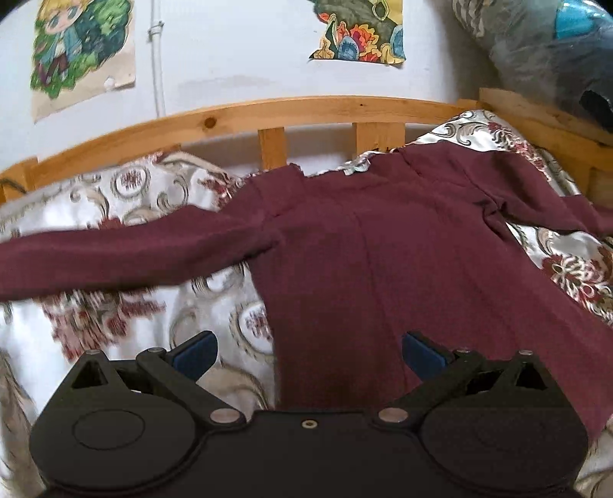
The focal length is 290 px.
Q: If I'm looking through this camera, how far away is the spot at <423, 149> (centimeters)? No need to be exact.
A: 45 centimeters
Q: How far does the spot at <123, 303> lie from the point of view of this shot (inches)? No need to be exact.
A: 10 inches
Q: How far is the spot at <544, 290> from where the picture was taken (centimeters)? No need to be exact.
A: 26 centimeters
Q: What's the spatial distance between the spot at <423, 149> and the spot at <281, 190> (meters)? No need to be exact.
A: 0.26 meters
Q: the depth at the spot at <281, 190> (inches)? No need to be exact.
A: 17 inches
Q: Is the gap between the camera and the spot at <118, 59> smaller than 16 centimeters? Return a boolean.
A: false
